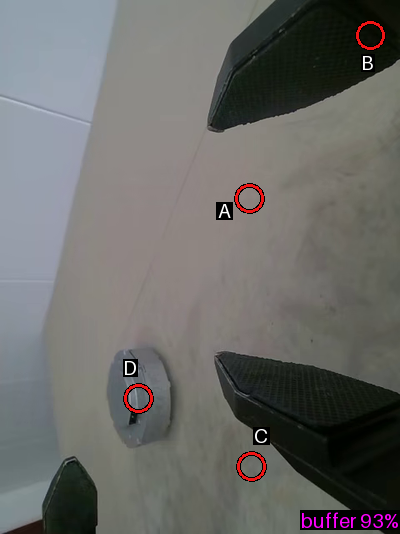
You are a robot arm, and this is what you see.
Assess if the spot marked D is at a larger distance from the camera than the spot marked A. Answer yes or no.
Yes
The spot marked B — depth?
6.2 cm
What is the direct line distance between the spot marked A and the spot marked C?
18.8 cm
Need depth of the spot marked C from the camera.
22.5 cm
